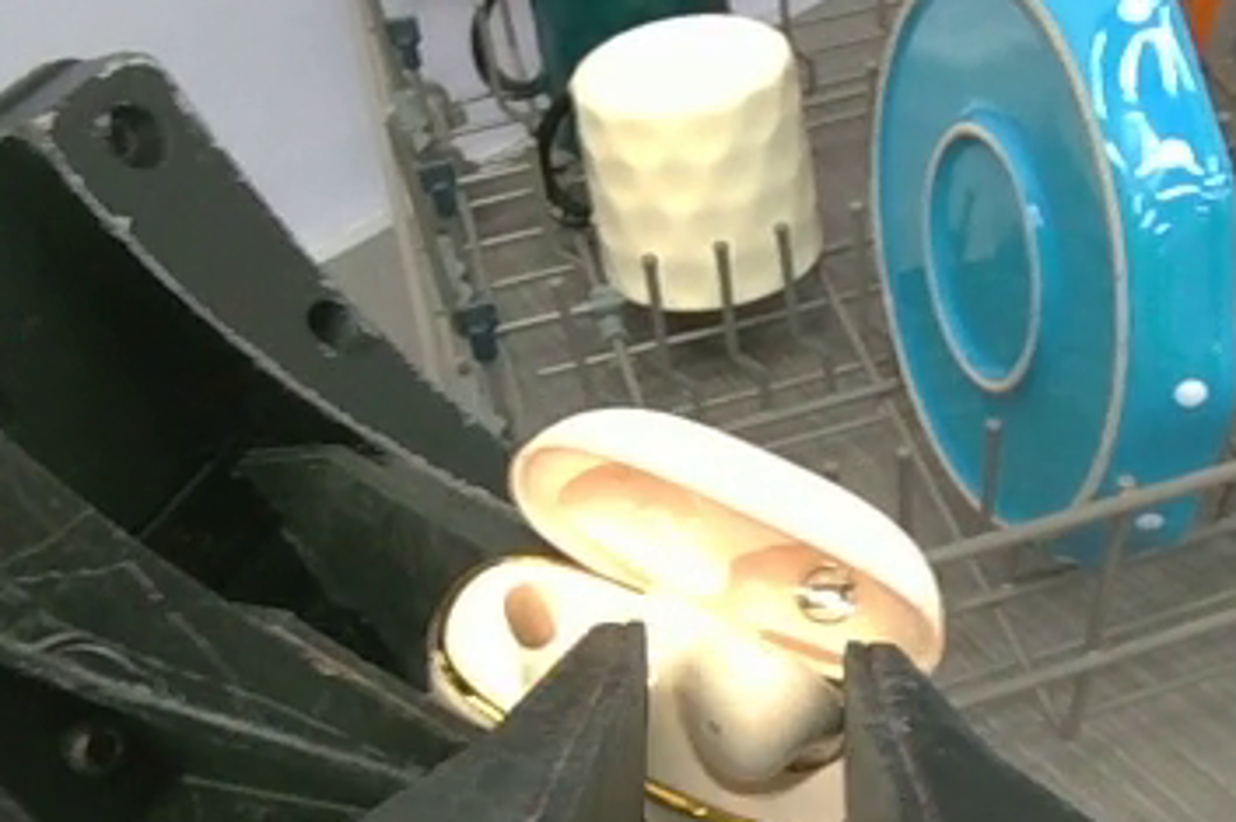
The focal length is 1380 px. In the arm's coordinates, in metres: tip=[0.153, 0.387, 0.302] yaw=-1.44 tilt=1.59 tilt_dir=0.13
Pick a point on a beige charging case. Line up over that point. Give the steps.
Beige charging case: pixel (691, 529)
Going straight down, the gripper lands at: (736, 674)
Gap right in the picture ≈ -0.005 m
Gap up in the picture ≈ 0.017 m
Picture right, in the arm's axes = (cos(yaw), sin(yaw)) = (cos(-1.44), sin(-1.44)) = (0.130, -0.991)
Picture up, in the arm's axes = (-sin(yaw), cos(yaw)) = (0.991, 0.130)
Move = gap right · picture right + gap up · picture up = -0.005 · (0.130, -0.991) + 0.017 · (0.991, 0.130) = (0.016, 0.007) m
Target = tip + move = (0.153, 0.387) + (0.016, 0.007) = (0.169, 0.394) m
Distance to move = √(0.016² + 0.007²) = 0.017 m
Already lined up (within 0.02 m)? 0.017 < 0.02, so yes
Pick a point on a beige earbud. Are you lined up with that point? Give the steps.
Beige earbud: pixel (761, 718)
Going straight down, the gripper lands at: (736, 674)
Gap right in the picture ≈ 0.003 m
Gap up in the picture ≈ -0.005 m
Picture right, in the arm's axes = (cos(yaw), sin(yaw)) = (cos(-1.44), sin(-1.44)) = (0.130, -0.991)
Picture up, in the arm's axes = (-sin(yaw), cos(yaw)) = (0.991, 0.130)
Move = gap right · picture right + gap up · picture up = 0.003 · (0.130, -0.991) + (-0.005) · (0.991, 0.130) = (-0.005, -0.004) m
Target = tip + move = (0.153, 0.387) + (-0.005, -0.004) = (0.148, 0.383) m
Distance to move = √((-0.005)² + (-0.004)²) = 0.006 m
Lined up (within 0.02 m)? 0.006 < 0.02, so yes
